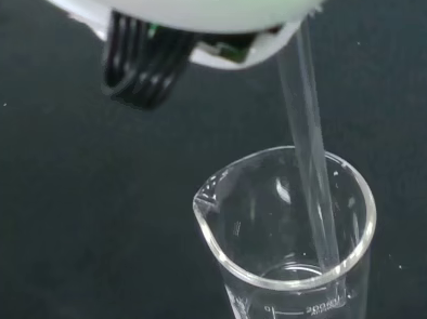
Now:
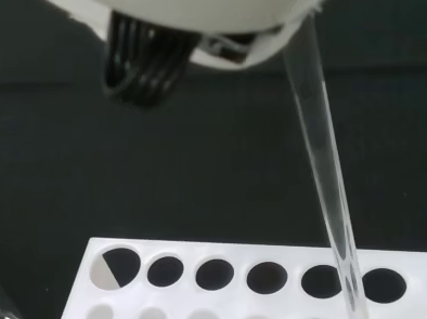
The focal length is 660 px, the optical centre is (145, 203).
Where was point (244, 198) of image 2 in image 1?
out of view
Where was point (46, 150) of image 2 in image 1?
[423, 57]
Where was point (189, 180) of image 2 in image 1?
out of view
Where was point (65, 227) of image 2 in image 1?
out of view
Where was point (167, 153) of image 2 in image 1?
out of view
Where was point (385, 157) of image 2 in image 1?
out of view
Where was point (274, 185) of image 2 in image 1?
out of view
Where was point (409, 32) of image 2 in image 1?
out of view
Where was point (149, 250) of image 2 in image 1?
out of view
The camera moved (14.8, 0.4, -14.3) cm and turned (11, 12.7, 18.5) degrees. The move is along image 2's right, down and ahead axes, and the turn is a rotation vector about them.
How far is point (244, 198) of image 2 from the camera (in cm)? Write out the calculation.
Match in image 1: out of view, so can't triangulate
Estimated depth: about 51.6 cm
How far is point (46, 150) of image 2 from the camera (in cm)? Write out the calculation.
Match in image 1: (423, 57)
Lens distortion: small
With the camera's turn undone = (423, 57) rotated by (-11, -12.7, -18.5) degrees = (224, 138)
Parallax in x = 224 - 46 = 178 px
Pixels from centre = 224 - 145 = 79 px
Depth = (focal length * move right - pixels from centre * move ahead) / parallax = (660 * 14.8 - 79 * (-14.3)) / 178 = (9768 - (-1129.7)) / 178 = 10897.7 / 178 = 61.2 cm
